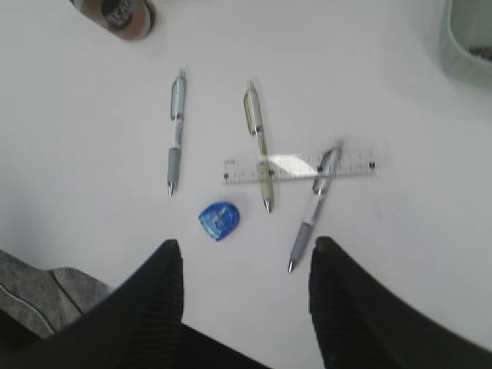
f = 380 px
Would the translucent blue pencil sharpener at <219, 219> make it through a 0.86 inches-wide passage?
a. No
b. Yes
a

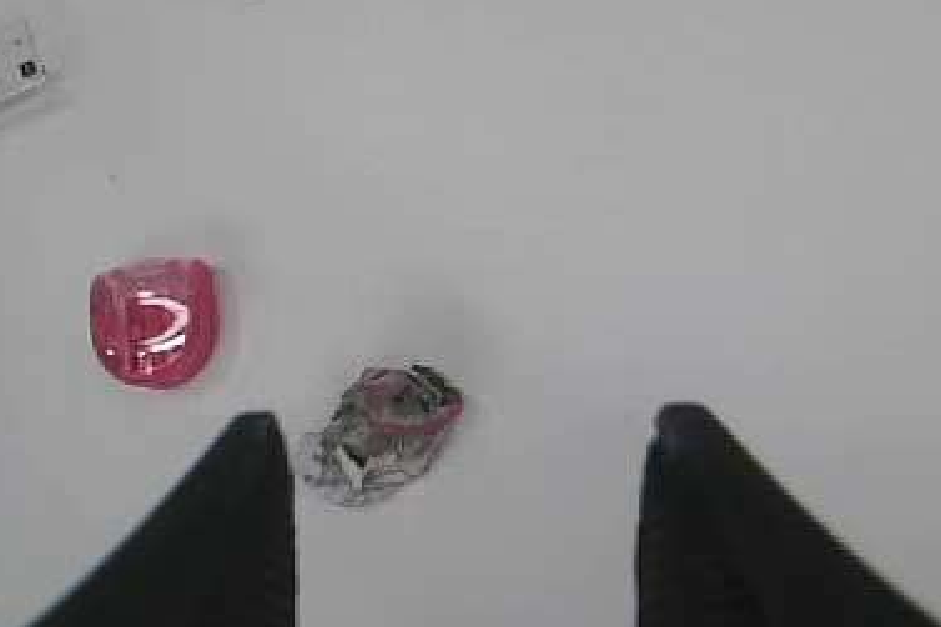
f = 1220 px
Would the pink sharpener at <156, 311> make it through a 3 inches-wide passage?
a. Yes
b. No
a

